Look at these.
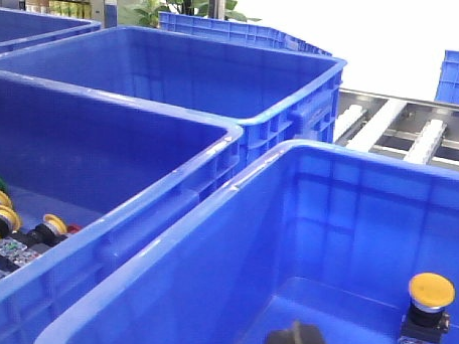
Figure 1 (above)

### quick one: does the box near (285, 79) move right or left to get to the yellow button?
right

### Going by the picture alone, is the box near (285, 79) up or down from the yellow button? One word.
up

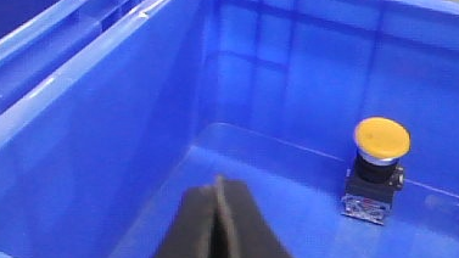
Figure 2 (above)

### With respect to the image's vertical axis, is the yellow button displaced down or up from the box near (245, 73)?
down

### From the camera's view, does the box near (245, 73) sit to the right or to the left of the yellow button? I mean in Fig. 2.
left

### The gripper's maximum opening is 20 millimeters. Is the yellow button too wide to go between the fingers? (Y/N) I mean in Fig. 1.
Y

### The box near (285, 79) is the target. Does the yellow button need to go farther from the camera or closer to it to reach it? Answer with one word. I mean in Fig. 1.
farther

